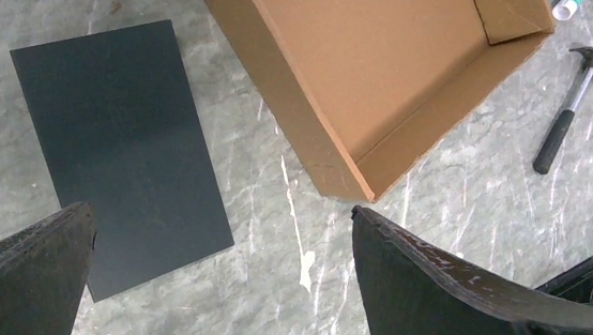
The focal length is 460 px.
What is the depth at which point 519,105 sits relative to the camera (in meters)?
0.519

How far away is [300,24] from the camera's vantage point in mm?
370

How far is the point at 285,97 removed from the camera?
32.9 cm

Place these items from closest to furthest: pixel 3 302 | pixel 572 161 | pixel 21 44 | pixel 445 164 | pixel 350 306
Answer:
pixel 3 302 < pixel 21 44 < pixel 350 306 < pixel 445 164 < pixel 572 161

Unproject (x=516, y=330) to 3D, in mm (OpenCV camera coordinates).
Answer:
(29, 22, 65)

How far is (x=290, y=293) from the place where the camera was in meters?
0.376

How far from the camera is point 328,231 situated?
1.290 ft

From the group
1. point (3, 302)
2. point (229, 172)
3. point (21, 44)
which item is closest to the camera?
point (3, 302)

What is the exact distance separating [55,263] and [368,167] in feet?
0.988

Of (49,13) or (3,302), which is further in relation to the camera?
(49,13)

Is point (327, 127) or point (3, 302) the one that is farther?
point (327, 127)

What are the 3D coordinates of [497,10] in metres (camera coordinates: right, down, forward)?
(0.190, -0.151, 0.463)

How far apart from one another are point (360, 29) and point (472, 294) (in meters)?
0.348

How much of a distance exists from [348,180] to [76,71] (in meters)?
0.196

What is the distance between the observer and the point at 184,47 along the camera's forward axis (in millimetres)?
322

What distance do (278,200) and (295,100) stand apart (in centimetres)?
8.8

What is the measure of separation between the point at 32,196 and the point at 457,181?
37.8 cm

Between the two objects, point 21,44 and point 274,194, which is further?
point 274,194

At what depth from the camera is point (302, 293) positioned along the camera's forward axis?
1.252 feet

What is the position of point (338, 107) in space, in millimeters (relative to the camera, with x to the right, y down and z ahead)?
(34, -50, 392)

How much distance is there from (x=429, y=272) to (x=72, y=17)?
27.9 cm

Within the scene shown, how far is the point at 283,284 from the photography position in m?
0.372

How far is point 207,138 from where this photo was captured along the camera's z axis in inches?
13.13
